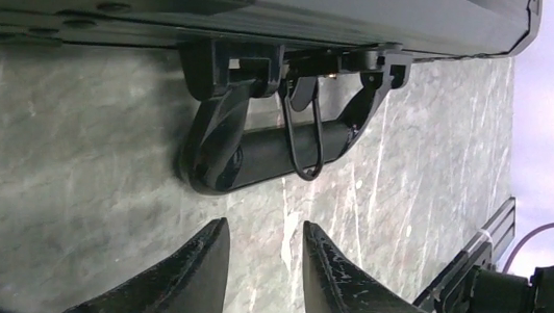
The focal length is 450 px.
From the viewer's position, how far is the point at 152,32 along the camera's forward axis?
4.50 inches

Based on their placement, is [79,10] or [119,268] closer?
[79,10]

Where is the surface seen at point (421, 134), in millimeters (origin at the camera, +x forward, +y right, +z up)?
(402, 129, 19)

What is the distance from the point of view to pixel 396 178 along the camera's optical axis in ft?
1.194

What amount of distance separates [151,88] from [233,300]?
11.0cm

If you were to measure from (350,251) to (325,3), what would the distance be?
23.7 cm

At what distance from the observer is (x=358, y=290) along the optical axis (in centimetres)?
8.6

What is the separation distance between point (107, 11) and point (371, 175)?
0.269m

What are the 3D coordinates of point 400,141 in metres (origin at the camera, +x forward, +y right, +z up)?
(0.367, 0.101, 0.012)

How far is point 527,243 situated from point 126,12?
830mm

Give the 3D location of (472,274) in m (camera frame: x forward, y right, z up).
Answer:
(0.516, 0.229, -0.138)

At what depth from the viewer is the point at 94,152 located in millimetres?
159

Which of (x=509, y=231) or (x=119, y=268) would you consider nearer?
(x=119, y=268)

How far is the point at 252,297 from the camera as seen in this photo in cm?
23.0

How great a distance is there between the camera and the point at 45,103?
0.477 feet

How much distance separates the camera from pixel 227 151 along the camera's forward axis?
174 mm

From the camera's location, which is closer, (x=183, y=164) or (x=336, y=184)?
(x=183, y=164)

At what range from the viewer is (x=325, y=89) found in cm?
27.4

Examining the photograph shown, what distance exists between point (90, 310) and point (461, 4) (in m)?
0.148

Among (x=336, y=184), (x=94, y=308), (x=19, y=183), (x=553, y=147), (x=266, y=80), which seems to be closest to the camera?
(x=94, y=308)

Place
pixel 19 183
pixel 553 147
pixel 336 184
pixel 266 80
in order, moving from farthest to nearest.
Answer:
1. pixel 553 147
2. pixel 336 184
3. pixel 266 80
4. pixel 19 183

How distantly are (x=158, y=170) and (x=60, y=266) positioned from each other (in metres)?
0.051

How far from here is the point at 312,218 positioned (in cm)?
27.1
